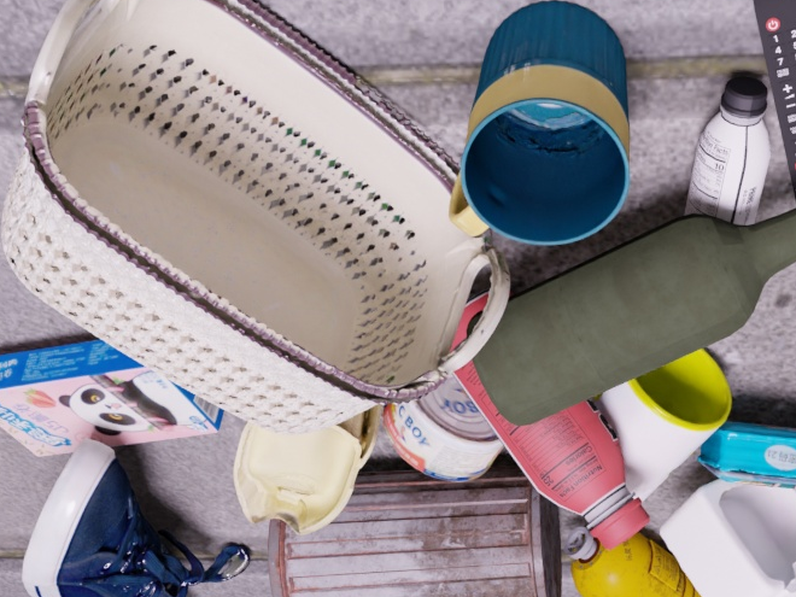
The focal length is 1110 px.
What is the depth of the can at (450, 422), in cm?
74.6
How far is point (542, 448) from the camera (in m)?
0.666
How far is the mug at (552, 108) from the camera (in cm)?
57.7
